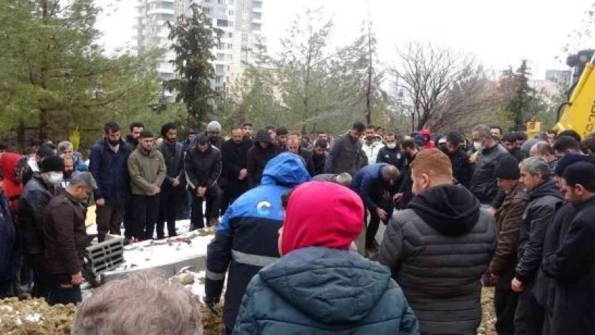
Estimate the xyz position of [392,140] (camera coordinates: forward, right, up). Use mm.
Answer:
(11711, 1799, 507)

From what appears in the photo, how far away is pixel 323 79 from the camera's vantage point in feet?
97.0

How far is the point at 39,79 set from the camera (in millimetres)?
16656

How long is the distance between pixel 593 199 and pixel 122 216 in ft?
24.1

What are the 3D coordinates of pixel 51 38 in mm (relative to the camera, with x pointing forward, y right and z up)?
(15042, -5924, 3108)

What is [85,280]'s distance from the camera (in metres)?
7.36

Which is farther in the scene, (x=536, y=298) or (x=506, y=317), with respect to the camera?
(x=506, y=317)

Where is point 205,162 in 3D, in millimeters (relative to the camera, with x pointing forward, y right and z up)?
(11273, -1673, 97)

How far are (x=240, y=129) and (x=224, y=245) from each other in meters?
8.01

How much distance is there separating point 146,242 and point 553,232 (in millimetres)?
6284

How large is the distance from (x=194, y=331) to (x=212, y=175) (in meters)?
9.86

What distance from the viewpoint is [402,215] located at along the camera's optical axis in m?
3.82

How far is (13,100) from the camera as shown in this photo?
13.5 meters

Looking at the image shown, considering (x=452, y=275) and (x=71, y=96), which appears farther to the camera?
(x=71, y=96)

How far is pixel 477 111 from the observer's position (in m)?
29.6

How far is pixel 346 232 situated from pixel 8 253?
4980 mm

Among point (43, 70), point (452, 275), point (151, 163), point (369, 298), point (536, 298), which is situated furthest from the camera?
point (43, 70)

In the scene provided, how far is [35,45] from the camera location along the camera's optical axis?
492 inches

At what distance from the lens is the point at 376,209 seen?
370 inches

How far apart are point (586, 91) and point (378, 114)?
70.7 feet

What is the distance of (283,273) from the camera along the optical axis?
224cm

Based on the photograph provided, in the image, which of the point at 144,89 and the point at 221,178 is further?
the point at 144,89

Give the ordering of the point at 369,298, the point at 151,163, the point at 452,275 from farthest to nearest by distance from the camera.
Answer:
1. the point at 151,163
2. the point at 452,275
3. the point at 369,298
